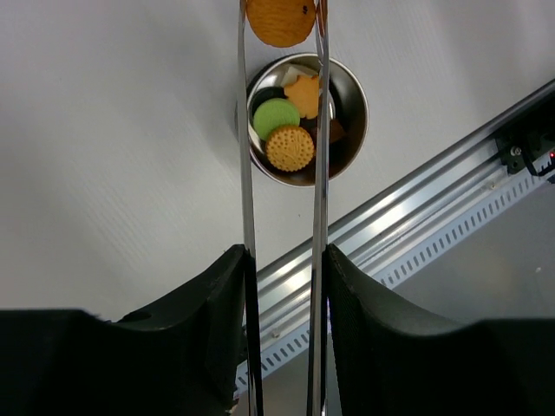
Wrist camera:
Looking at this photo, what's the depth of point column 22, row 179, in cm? Around 30.9 cm
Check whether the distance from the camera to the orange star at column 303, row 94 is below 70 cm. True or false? True
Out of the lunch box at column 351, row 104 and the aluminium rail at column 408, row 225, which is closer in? The lunch box
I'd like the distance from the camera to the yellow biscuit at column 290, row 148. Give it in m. Around 0.331 m
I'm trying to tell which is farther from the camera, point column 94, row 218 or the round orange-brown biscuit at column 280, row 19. Point column 94, row 218
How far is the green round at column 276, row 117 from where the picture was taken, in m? Around 0.323 m
